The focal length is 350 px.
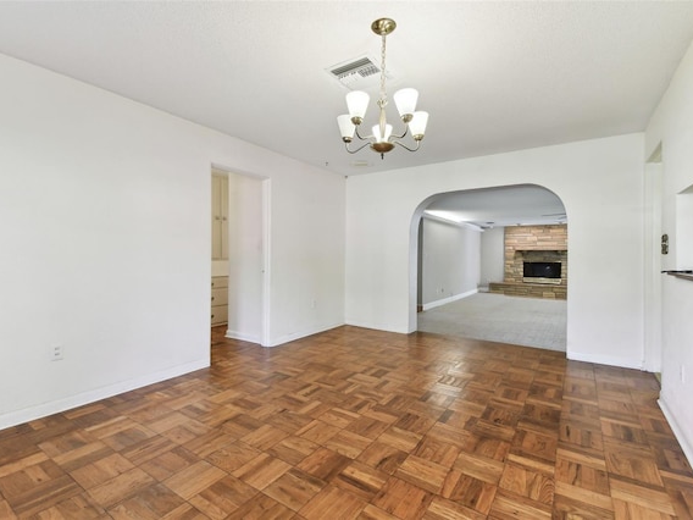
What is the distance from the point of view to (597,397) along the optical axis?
2.71 metres

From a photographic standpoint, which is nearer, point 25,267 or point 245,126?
point 25,267

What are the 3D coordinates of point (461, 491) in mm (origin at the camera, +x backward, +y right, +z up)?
(-1629, 543, -1089)

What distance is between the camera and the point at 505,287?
10.6 m

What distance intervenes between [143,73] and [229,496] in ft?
8.64

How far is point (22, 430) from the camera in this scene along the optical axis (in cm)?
218

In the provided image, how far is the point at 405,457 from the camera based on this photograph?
190 cm

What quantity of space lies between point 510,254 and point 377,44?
10.3 metres

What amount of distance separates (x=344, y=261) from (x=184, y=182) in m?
2.75

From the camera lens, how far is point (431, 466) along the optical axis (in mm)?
1816

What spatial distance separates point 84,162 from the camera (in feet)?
8.32

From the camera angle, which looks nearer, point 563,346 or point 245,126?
point 245,126

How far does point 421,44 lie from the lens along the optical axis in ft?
6.52

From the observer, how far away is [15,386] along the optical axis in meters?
2.24

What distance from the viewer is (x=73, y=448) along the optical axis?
1.99m

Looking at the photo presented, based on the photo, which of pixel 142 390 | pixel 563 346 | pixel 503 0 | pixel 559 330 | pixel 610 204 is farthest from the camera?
pixel 559 330

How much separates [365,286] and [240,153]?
257cm

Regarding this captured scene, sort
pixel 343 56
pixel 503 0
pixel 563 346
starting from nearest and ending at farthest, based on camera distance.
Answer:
pixel 503 0 → pixel 343 56 → pixel 563 346

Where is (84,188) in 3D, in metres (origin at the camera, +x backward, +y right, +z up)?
(-2.54, -1.91, 0.52)

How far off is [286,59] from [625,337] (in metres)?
3.95

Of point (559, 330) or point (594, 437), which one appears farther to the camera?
point (559, 330)

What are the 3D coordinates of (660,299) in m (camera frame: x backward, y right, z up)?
(-3.13, 2.85, -0.36)

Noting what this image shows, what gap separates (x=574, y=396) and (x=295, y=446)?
222 centimetres
